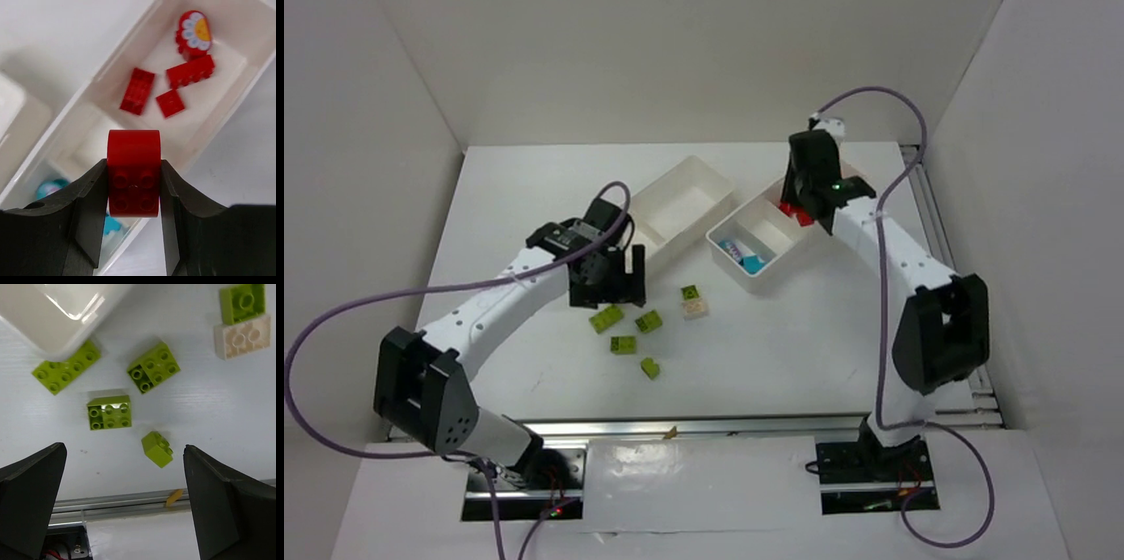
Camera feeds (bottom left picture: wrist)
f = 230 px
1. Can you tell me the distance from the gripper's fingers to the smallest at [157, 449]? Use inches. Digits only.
4.6
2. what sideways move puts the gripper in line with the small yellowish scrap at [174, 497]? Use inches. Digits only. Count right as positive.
+2.8
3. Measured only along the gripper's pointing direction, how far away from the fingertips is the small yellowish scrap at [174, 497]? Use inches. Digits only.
2.0
